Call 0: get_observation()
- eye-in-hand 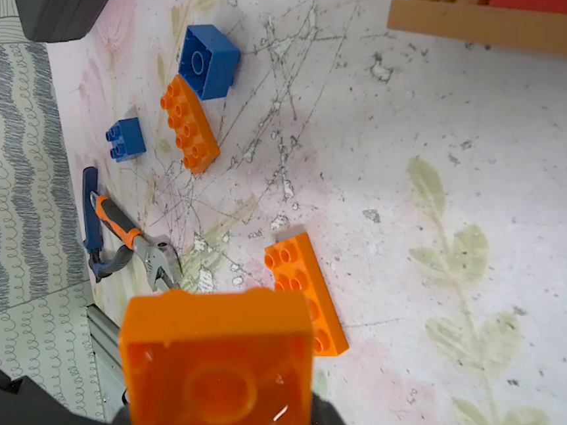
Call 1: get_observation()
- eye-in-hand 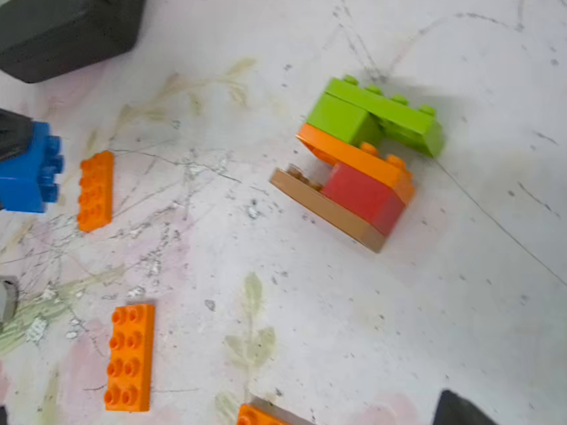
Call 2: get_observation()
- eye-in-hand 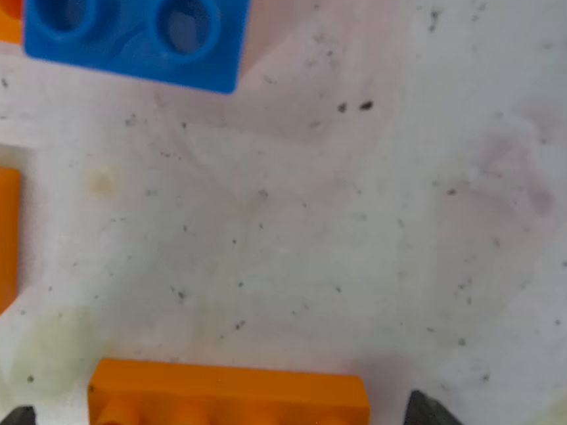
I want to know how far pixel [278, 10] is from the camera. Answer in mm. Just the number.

85

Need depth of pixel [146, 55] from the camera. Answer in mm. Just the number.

58

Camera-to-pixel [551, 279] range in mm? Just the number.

107

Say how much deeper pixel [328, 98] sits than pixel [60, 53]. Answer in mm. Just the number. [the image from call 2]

33

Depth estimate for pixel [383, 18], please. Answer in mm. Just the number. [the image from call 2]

88

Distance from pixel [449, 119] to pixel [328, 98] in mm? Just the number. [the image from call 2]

25

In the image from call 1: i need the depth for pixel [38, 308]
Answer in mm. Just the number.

371

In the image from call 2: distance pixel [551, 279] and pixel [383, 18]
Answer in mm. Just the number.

65

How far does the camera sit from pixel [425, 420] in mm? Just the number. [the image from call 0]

231

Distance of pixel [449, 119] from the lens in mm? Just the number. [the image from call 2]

95

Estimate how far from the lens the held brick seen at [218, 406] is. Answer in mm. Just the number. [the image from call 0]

79

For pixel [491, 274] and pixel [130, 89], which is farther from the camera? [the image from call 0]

pixel [130, 89]

